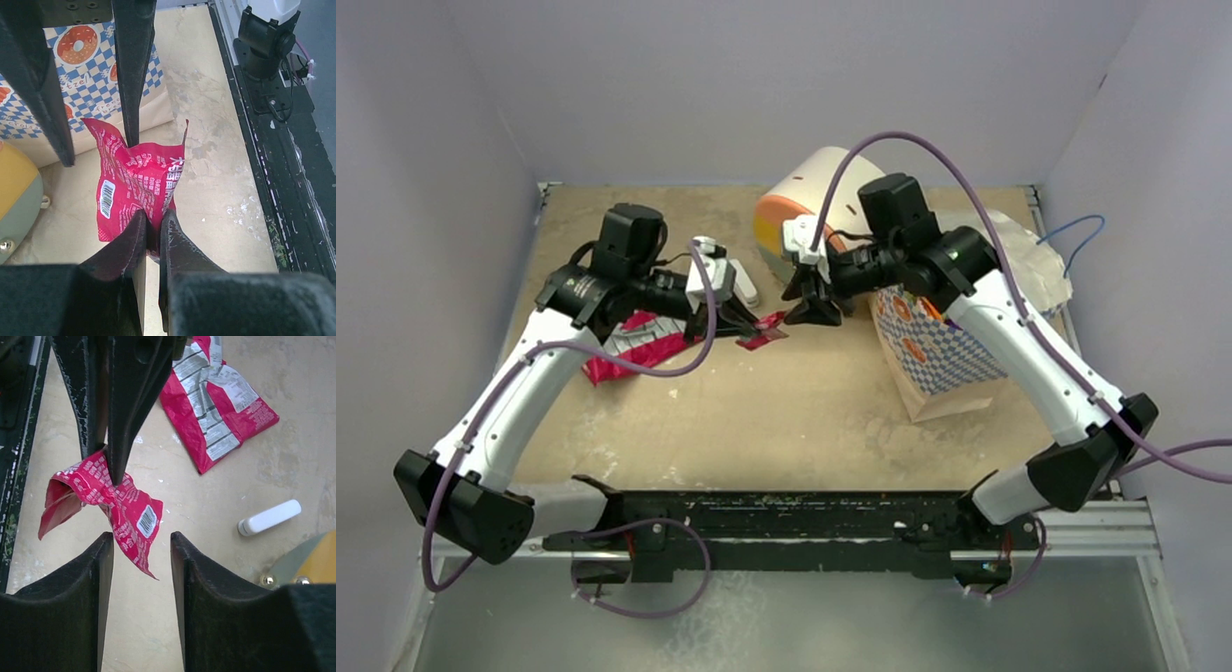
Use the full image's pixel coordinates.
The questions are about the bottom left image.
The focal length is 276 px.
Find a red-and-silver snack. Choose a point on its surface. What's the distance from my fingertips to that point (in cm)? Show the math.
Where the fingertips would meet: pixel (142, 537), depth ~ 15.0 cm
Red-and-silver snack: pixel (218, 403), depth ~ 47.9 cm
Forward = object depth - fingertip depth = 47.9 - 15.0 = 32.9 cm
Right of the fingertips ~ 13.1 cm
Down from the fingertips ~ -19.9 cm
Total distance = sqrt(forward**2 + right**2 + down**2) = sqrt(32.9**2 + 13.1**2 + (-19.9)**2) = 40.6 cm
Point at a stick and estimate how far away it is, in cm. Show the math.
Location: (270, 516)
Edge pixels: (239, 531), (300, 505)
Size in pixels = sqrt((300 - 239)**2 + (531 - 505)**2) = 66 px
Actual size ~ 11.1 cm
Depth = focal length * actual size / size in pixels = 276 * 11.1 / 66 = 46.4 cm
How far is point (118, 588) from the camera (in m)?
0.437
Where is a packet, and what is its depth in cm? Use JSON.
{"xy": [118, 504], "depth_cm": 13.7}
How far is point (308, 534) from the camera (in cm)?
49.4
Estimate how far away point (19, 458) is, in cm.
46.1
